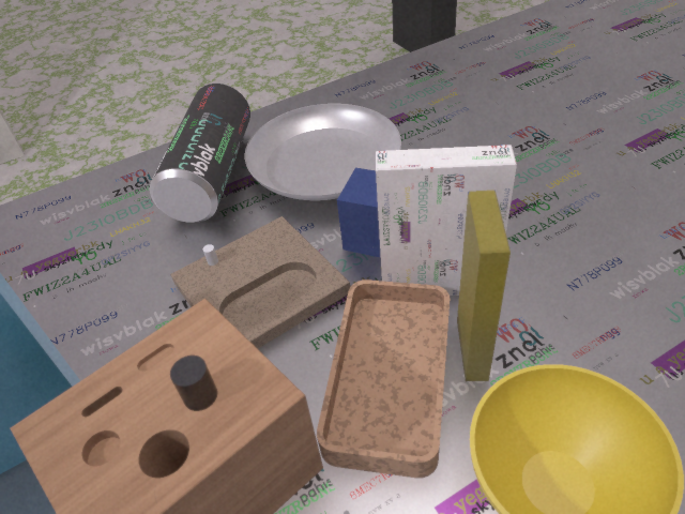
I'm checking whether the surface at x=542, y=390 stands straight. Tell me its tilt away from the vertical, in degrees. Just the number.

28

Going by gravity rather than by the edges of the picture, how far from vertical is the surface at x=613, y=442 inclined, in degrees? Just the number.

42

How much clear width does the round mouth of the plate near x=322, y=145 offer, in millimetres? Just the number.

131

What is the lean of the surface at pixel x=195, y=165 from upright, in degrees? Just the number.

61

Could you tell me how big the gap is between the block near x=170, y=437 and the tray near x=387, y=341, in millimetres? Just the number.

3

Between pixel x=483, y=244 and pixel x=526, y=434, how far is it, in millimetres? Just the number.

111

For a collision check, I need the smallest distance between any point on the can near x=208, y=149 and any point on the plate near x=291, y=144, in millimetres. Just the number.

6

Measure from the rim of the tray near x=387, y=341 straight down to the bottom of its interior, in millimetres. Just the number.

15

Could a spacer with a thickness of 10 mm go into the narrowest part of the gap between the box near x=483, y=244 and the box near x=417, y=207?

yes

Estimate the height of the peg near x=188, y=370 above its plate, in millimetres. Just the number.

21

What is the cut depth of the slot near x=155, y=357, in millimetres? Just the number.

3

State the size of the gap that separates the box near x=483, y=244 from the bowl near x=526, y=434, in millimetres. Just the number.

21

